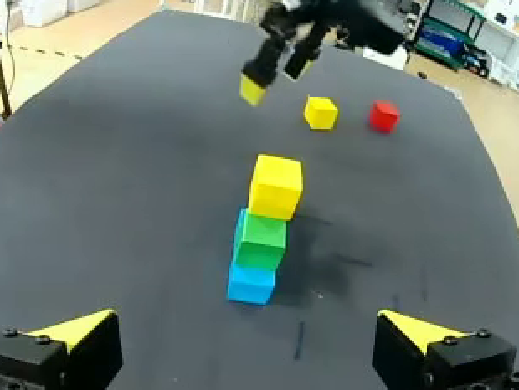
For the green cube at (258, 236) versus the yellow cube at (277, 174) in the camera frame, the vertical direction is down.
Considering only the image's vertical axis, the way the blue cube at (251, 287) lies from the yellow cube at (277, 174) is down.
